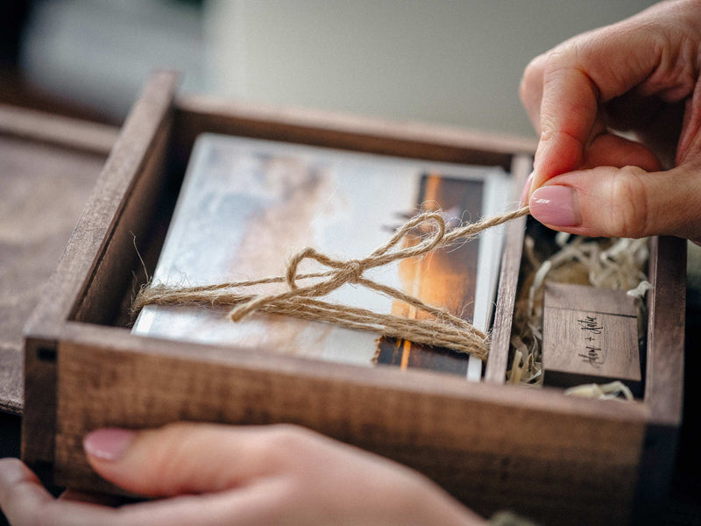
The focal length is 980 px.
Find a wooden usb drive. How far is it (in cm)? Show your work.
Pixel: (590, 337)
Opposite edges: (548, 283), (633, 394)
Apparent span = √((633 - 548)² + (394 - 283)²) = 140 px
Real span ≈ 4.1 cm
Distance from the camera = focal length × real span / apparent span = 980 × 4.1 / 140 = 28.7 cm
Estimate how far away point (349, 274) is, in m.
0.292
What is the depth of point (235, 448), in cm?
25.2
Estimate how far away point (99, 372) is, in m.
0.261
